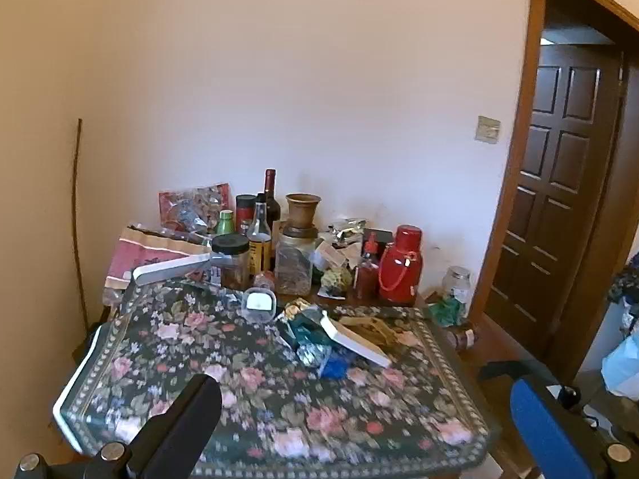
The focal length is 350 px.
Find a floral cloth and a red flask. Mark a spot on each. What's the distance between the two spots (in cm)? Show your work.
Floral cloth: at (407, 419), depth ≈ 52.9 cm
Red flask: at (401, 260), depth ≈ 82.4 cm
Offset in the image plane ≈ 27.1 cm
Depth offset = 82.4 - 52.9 = 29.5 cm
Total distance = sqrt(offset in the image plane^2 + depth offset^2) = sqrt(27.1^2 + 29.5^2) = 40.1 cm
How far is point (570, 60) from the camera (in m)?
1.46
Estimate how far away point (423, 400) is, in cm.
57.5
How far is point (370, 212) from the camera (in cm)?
111.9
